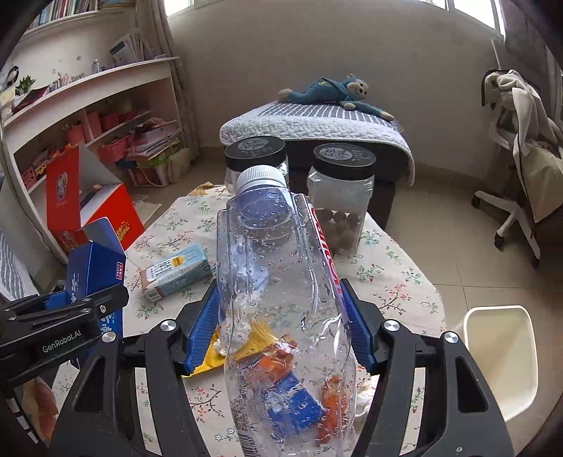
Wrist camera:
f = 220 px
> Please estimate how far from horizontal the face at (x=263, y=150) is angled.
approximately 2°
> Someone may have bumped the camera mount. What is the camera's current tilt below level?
approximately 42°
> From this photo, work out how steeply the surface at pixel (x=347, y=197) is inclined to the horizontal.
approximately 87°
